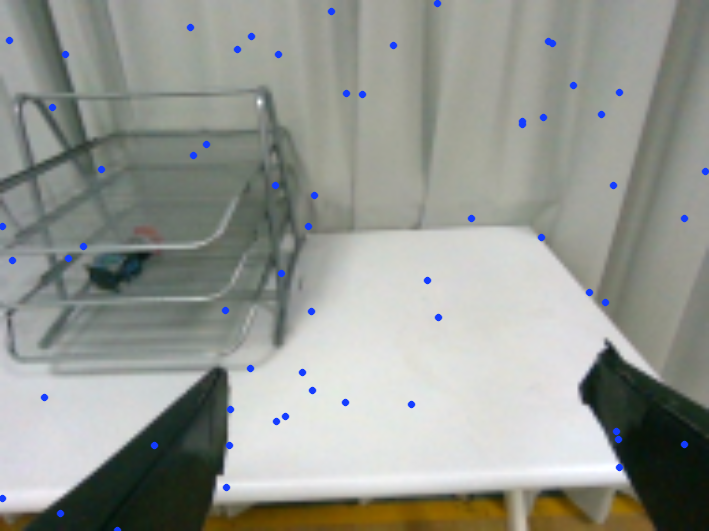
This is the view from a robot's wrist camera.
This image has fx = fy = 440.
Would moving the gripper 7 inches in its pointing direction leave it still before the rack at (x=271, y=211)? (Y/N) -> Y
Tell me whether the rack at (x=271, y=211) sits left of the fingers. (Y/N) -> Y
